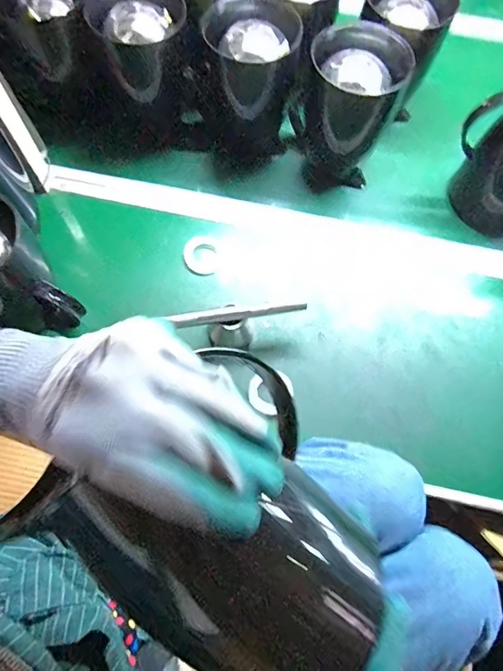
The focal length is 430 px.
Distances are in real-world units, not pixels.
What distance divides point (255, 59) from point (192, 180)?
8.82 inches

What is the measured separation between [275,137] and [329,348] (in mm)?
361

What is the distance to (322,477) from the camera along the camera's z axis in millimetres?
418

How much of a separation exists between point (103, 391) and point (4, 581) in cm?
31.7

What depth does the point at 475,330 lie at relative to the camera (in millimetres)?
630

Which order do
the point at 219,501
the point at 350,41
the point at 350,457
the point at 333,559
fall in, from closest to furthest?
the point at 219,501, the point at 333,559, the point at 350,457, the point at 350,41

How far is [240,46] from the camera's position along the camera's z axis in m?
0.584

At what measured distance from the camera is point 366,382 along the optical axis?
57.9cm

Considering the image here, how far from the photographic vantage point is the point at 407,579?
0.381m

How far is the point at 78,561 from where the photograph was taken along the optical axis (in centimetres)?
40.2

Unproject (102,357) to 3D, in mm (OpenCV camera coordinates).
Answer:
(-64, 9, 184)

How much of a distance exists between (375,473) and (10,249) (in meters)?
0.445

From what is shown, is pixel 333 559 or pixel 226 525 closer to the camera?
pixel 226 525

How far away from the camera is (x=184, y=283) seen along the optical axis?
629mm

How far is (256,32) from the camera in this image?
0.579 metres

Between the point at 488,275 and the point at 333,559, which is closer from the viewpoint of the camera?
the point at 333,559

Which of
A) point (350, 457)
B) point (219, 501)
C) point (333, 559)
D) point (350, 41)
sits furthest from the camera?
point (350, 41)

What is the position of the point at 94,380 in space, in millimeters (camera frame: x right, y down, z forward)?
(-65, 18, 177)

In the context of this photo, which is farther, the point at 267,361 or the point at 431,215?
the point at 431,215

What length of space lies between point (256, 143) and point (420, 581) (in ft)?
2.103

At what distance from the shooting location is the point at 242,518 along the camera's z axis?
19.3 centimetres

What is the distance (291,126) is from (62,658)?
0.716 metres

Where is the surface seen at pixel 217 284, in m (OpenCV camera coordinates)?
(-0.050, -0.076, 0.635)
